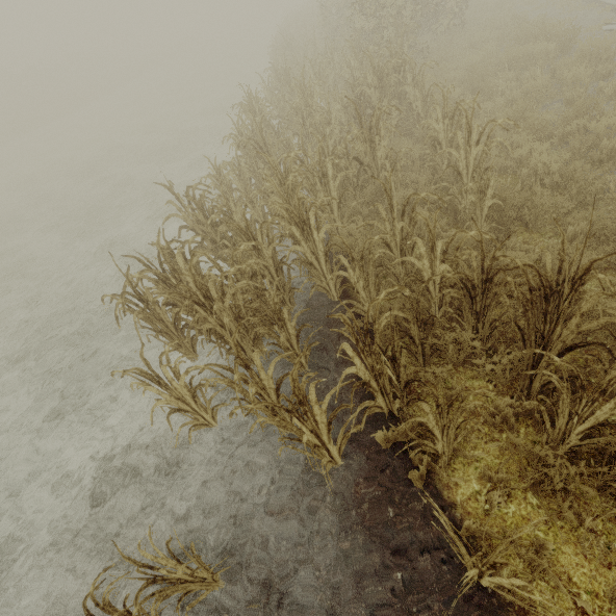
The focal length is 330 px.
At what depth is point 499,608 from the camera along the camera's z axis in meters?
2.48

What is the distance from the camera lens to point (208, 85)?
25.9m

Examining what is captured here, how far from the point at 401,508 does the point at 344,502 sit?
55cm

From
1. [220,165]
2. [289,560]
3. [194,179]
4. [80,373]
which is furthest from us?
[194,179]

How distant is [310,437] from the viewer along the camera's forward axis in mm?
2894

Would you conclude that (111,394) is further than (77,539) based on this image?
Yes

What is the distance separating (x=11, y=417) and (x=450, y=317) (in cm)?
727

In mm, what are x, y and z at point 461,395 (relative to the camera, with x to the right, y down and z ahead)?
(1659, 947, 3551)

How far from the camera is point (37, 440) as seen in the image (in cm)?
527

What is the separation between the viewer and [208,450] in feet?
13.9

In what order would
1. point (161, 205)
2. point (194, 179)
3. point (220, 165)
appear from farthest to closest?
point (194, 179)
point (161, 205)
point (220, 165)

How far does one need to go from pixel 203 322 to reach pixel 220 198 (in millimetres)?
3575

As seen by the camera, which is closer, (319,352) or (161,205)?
(319,352)

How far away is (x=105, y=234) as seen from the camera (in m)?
10.3

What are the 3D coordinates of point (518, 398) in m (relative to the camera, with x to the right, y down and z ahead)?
(2.18, 0.93, 3.39)

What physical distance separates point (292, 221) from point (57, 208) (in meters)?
13.7

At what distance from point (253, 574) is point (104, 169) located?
18.3 m

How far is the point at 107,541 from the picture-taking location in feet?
12.6

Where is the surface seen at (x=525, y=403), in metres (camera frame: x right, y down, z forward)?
(1.90, 0.83, 2.86)

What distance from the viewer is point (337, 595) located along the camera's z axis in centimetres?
286

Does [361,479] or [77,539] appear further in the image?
[77,539]

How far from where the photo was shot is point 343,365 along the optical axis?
4388 millimetres
